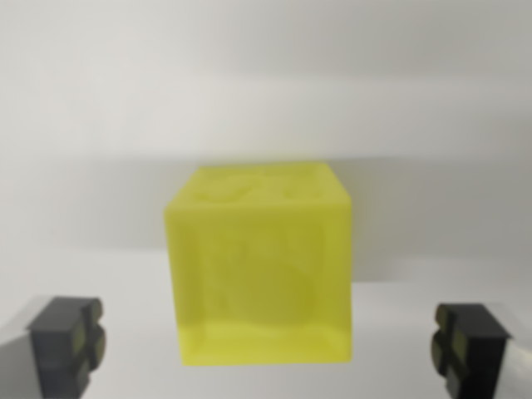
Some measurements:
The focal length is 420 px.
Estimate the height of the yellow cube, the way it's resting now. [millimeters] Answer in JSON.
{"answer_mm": 50}

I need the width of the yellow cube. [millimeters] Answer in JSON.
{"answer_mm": 55}

